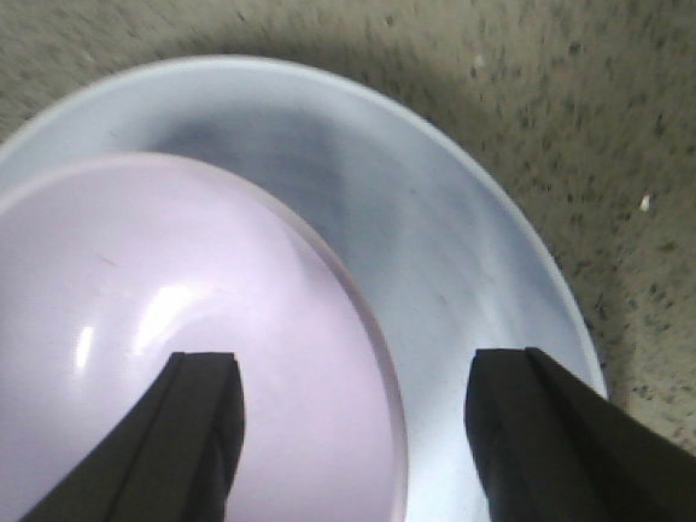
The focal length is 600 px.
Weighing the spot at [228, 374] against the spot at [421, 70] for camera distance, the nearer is the spot at [228, 374].
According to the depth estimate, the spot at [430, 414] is 6.8 inches from the camera.
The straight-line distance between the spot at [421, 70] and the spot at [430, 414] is 4.1 inches.
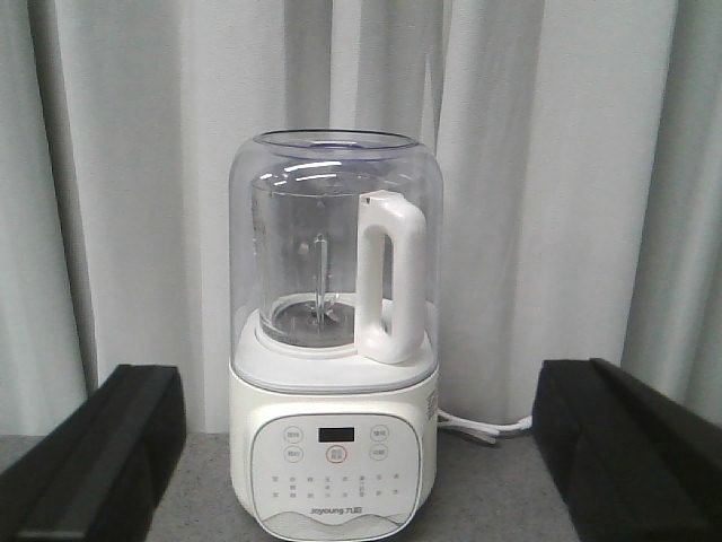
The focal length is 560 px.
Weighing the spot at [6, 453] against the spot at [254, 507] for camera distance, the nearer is the spot at [254, 507].
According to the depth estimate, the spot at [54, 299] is 24.5 inches from the camera.
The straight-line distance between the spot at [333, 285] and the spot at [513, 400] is 12.6 inches.
